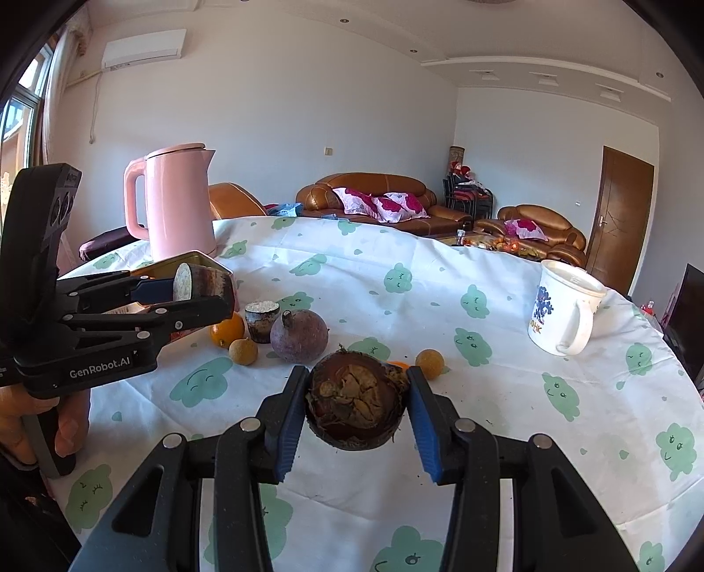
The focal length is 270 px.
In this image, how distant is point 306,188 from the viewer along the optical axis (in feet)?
8.598

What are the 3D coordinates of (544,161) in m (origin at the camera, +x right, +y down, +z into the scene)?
(2.775, -2.076, 2.833)

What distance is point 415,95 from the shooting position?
118.72 inches

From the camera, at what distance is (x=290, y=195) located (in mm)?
2645

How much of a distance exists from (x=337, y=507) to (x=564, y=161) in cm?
444.5

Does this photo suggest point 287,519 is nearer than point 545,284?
Yes

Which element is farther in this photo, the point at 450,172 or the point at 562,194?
the point at 450,172

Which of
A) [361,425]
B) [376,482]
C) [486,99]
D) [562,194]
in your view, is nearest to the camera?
[361,425]

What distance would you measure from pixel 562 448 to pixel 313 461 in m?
0.199

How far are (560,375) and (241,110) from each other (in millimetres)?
2871

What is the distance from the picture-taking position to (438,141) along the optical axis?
366.9 centimetres

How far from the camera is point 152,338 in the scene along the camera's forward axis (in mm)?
100

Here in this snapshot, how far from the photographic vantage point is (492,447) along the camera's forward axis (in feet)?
0.200

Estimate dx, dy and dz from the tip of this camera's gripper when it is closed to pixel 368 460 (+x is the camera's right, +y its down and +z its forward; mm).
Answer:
(8, 67, 27)

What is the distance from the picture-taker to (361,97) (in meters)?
2.594

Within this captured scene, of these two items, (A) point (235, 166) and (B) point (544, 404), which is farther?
(A) point (235, 166)

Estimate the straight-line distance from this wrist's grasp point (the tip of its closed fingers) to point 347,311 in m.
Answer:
0.196

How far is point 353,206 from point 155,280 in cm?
243.3

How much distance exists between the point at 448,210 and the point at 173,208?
3.531m

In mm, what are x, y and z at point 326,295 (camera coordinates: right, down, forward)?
(-38, -10, 357)

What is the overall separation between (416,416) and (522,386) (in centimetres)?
19.3

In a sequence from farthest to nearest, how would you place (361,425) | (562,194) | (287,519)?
(562,194), (287,519), (361,425)

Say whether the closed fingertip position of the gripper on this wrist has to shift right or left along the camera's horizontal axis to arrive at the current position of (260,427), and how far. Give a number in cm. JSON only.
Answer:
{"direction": "left", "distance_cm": 3.0}

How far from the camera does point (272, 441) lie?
69mm

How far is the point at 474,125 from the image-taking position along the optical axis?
347.0 cm

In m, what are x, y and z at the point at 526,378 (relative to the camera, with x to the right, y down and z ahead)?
(0.175, 0.077, 0.229)

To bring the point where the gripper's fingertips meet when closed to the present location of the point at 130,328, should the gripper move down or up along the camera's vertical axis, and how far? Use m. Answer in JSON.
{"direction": "up", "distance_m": 0.024}
